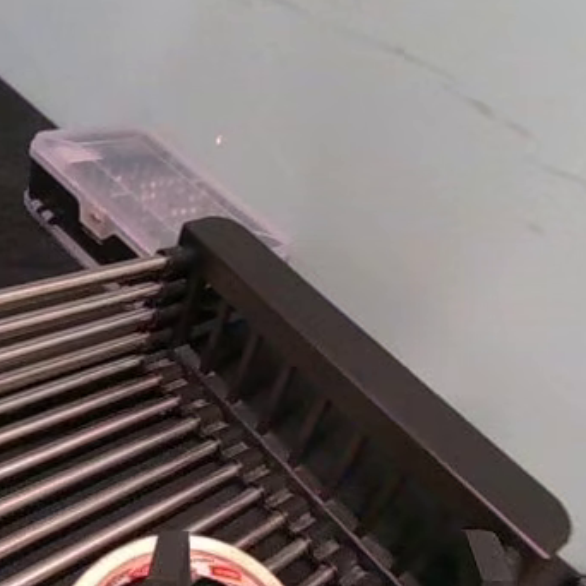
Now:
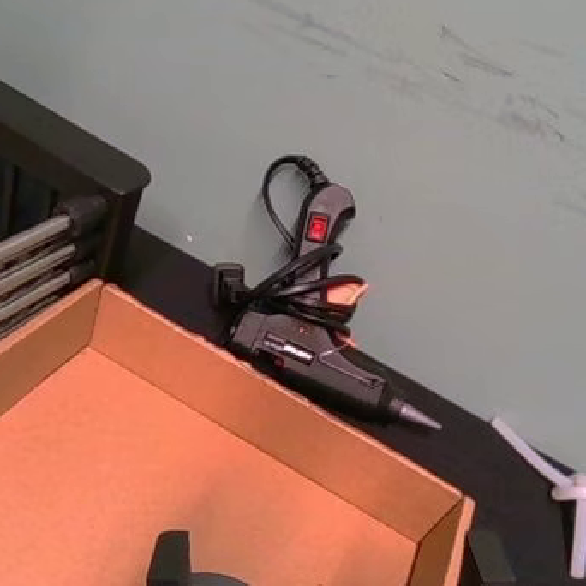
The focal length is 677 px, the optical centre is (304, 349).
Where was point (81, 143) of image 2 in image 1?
[488, 464]
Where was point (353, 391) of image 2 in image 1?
out of view
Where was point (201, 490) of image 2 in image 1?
out of view
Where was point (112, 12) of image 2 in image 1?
[509, 271]
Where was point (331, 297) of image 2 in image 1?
out of view
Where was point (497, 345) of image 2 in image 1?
out of view
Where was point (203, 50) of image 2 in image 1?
out of view
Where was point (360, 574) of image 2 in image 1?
out of view
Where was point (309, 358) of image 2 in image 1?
out of view
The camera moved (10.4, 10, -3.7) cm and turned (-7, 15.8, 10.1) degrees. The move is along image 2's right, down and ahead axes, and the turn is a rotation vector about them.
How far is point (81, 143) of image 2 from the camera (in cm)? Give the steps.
Match in image 1: (488, 464)
Lens distortion: small
With the camera's turn undone = (488, 464) rotated by (7, -15.8, -10.1) degrees = (306, 361)
Parallax in x = 306 - 81 = 225 px
Pixels from centre = 306 - 304 = 2 px
Depth = (focal length · move right - pixels from centre · move ahead) / parallax = (677 · 10.4 - 2 · (-3.7)) / 225 = (7040.8 - (-7.4)) / 225 = 7048.2 / 225 = 31.3 cm
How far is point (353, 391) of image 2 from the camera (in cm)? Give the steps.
Match in image 1: out of view, so can't triangulate
Depth by eye ≈ 35.9 cm
